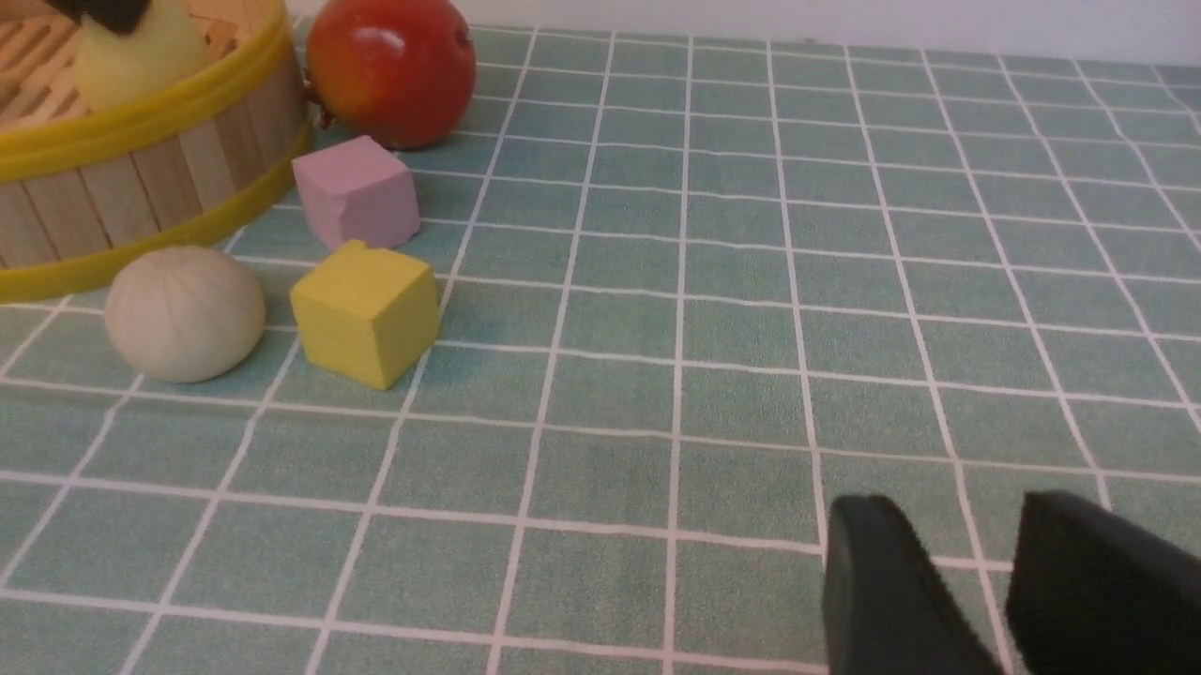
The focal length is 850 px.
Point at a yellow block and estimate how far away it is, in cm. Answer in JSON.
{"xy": [364, 298], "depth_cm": 29.0}
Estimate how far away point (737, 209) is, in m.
0.403
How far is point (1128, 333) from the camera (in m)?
0.350
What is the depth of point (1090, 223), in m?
0.407
